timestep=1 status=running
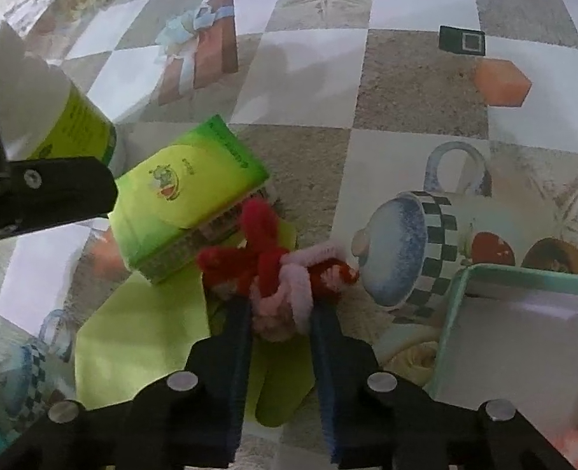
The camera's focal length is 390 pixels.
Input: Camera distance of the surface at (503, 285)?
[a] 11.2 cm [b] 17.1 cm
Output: a
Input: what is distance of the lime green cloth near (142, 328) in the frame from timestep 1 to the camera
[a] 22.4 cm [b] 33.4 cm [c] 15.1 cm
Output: c
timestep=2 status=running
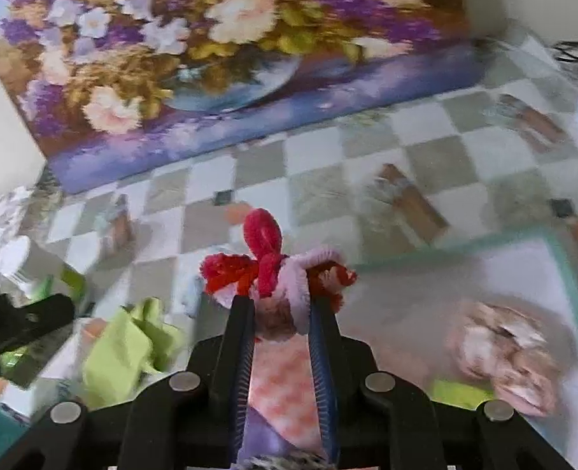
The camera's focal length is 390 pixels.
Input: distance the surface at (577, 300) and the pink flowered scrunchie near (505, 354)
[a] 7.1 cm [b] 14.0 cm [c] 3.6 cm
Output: a
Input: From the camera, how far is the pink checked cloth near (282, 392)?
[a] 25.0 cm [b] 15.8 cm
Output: a
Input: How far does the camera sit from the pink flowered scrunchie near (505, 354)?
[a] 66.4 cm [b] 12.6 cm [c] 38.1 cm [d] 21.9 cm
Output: d
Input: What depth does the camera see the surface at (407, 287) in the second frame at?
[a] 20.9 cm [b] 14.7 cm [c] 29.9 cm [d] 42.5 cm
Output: c
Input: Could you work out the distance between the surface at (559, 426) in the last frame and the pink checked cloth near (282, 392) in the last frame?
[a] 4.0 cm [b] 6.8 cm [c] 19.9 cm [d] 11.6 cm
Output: c
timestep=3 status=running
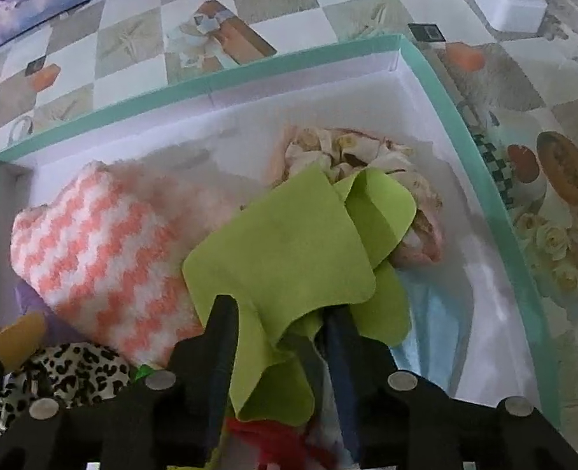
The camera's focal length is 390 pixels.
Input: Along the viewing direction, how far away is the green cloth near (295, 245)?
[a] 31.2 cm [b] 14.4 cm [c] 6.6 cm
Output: b
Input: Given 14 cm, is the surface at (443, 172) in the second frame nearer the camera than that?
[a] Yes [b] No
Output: b
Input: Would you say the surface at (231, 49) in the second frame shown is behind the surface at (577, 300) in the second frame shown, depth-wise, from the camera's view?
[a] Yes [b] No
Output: a
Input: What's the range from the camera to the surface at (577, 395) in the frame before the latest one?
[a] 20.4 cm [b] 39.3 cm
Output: a
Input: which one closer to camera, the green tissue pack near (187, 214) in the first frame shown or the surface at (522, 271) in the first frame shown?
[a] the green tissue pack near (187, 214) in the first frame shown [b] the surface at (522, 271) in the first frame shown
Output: b
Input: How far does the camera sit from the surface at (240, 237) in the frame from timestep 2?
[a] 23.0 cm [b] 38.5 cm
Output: b
